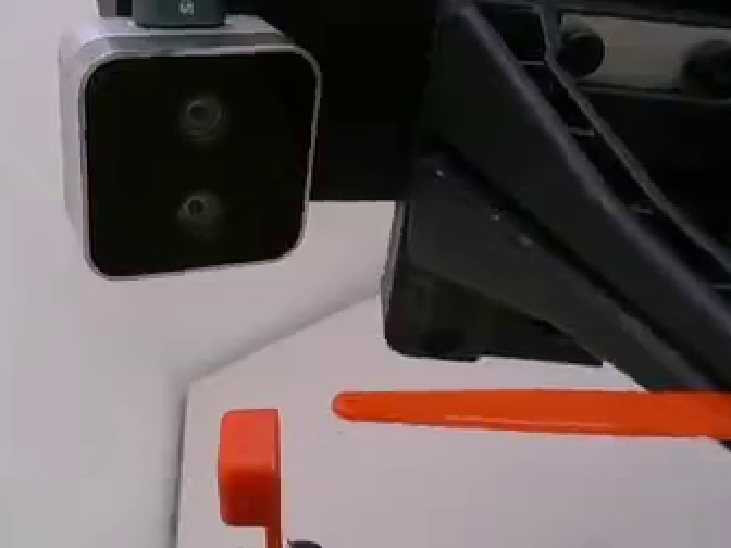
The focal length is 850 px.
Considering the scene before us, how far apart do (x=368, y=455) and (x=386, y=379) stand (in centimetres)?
10.5

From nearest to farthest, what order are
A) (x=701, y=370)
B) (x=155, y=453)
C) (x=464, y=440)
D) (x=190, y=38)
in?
(x=701, y=370)
(x=190, y=38)
(x=464, y=440)
(x=155, y=453)

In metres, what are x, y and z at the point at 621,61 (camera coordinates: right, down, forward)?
(0.038, -0.032, 0.133)

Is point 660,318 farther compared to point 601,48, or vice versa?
point 601,48

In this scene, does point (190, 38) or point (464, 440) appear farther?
point (464, 440)

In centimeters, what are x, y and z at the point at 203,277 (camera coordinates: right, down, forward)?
(-19.5, 0.4, 100.7)

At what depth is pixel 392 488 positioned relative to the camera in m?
0.739

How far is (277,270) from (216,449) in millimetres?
230

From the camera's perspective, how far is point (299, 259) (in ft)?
3.341

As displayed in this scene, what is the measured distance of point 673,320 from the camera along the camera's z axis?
0.097 m

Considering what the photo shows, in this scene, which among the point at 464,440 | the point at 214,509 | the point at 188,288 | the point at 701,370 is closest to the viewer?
the point at 701,370

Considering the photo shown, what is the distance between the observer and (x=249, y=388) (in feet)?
3.223

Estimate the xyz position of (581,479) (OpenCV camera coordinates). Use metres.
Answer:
(0.161, 0.155, 0.658)

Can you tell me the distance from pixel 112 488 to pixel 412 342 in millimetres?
684

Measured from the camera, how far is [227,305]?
1031 mm

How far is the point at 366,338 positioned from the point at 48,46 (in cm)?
46.1

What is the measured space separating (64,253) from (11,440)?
11.88 inches

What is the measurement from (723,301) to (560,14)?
0.182 ft

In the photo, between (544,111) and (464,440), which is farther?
(464,440)

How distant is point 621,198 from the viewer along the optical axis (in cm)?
10.6

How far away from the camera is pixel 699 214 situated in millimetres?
137

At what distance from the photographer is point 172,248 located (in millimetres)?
150

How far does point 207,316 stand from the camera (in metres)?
1.033
